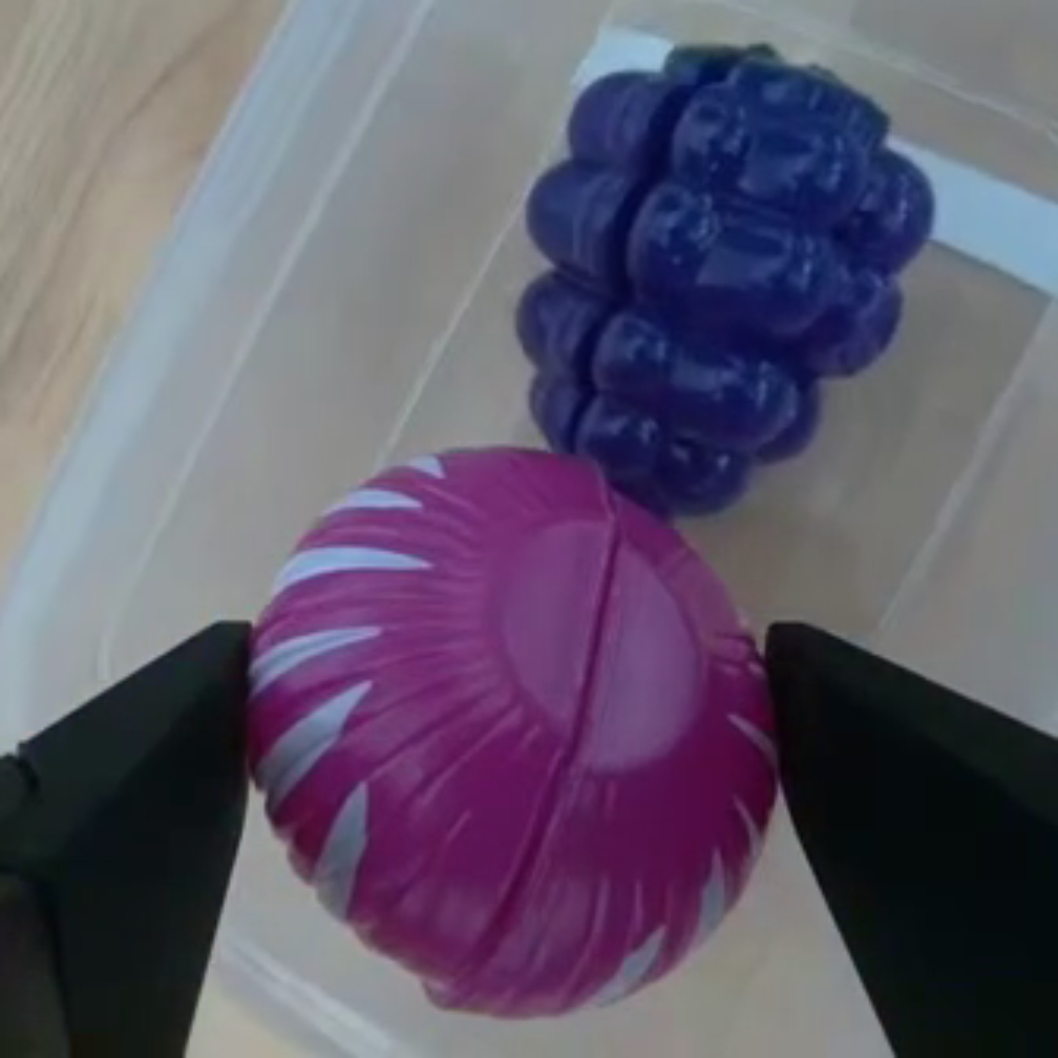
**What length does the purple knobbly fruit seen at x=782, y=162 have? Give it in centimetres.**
2.2 cm.

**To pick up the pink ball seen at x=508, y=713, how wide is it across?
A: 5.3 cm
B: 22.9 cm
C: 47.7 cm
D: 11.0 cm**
A

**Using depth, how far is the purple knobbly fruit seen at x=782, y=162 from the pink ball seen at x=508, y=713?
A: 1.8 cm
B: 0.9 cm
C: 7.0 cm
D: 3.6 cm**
C

